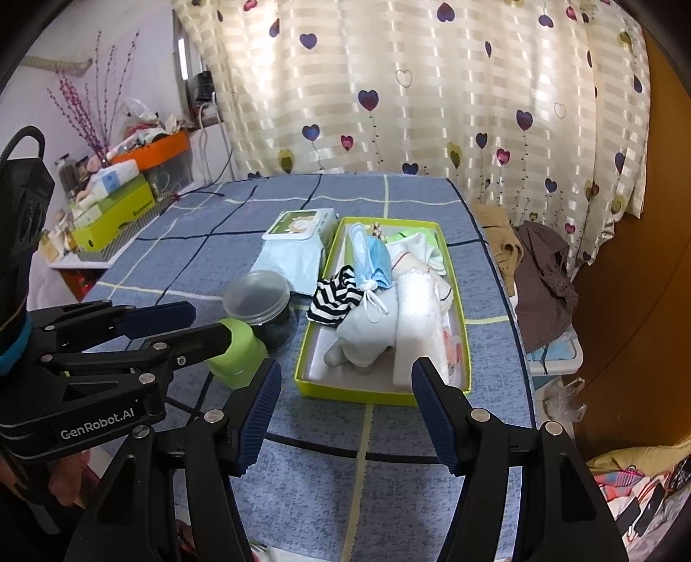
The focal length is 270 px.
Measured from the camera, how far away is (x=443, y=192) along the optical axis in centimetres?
54.1

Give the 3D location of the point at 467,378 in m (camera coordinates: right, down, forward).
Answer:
(0.108, 0.074, 0.206)

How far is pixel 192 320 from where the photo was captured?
0.17m

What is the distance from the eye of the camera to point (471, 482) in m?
0.05

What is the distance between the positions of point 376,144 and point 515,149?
0.43 m

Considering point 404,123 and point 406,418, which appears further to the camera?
point 404,123

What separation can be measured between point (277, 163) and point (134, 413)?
29.88 inches

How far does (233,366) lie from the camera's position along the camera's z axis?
0.21 meters

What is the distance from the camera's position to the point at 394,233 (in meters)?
0.39

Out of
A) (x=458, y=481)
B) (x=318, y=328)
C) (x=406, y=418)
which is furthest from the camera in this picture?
(x=318, y=328)

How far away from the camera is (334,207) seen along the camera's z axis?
0.51 meters

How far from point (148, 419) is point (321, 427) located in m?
0.17

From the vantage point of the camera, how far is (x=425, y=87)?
0.51 metres

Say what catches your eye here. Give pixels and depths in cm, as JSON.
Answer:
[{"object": "grey sock", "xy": [367, 335], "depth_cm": 23.1}, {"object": "lime green tray", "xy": [318, 385], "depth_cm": 21.6}, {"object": "blue face mask", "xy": [369, 255], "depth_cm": 25.9}, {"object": "green lidded box", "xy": [238, 352], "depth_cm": 20.8}, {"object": "white rolled towel", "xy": [417, 311], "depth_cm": 22.1}, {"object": "black-and-white striped cloth", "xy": [335, 298], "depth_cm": 25.7}]

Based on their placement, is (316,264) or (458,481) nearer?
(458,481)

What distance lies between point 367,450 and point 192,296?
0.31m

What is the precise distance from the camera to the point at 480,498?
1.65 inches

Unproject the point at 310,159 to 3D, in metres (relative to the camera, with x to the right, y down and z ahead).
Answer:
(-0.092, -0.366, 0.656)
